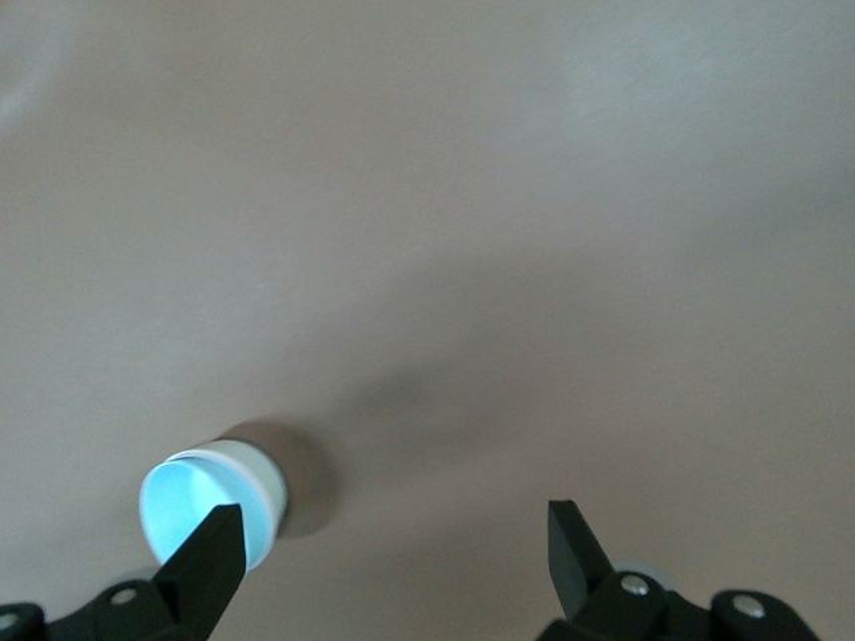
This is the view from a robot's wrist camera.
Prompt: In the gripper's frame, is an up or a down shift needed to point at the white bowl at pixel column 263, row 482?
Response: down

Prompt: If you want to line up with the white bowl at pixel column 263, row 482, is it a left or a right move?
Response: left

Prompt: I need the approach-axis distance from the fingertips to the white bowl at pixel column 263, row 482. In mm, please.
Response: 264

